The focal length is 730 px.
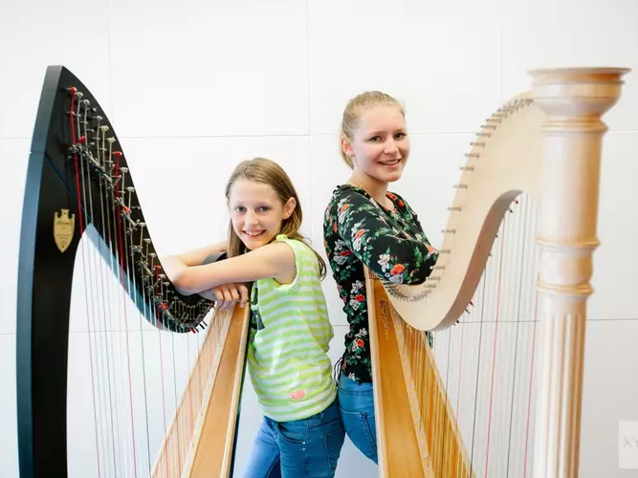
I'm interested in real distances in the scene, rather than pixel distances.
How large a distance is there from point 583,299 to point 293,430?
125 cm

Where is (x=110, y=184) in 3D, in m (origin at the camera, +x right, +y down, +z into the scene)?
(-0.32, -0.08, 1.10)

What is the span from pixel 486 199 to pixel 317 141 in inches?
64.3

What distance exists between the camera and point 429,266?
57.2 inches

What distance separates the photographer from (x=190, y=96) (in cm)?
240

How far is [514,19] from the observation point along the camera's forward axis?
94.2 inches

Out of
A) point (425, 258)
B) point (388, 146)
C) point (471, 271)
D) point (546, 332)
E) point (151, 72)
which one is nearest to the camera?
point (546, 332)

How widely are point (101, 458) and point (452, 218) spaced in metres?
2.07

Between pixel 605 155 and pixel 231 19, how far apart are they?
4.34 feet

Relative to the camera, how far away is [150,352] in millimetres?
2518

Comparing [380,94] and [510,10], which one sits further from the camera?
[510,10]

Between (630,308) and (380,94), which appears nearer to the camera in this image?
(380,94)

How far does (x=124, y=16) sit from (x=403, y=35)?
0.91 m

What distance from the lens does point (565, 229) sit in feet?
2.25

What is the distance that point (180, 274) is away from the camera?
5.41 ft

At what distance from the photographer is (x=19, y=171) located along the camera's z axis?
2.40 meters

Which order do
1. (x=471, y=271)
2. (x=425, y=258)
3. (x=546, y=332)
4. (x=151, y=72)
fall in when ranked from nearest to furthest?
(x=546, y=332)
(x=471, y=271)
(x=425, y=258)
(x=151, y=72)

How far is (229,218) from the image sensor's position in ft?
8.16

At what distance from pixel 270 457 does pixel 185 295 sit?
1.91ft

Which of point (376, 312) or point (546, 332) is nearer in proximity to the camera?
point (546, 332)

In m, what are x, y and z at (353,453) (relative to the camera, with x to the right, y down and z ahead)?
(0.12, 0.78, 2.63)

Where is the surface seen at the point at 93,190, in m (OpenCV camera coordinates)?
(-0.32, -0.07, 1.03)

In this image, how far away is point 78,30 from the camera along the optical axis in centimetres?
235
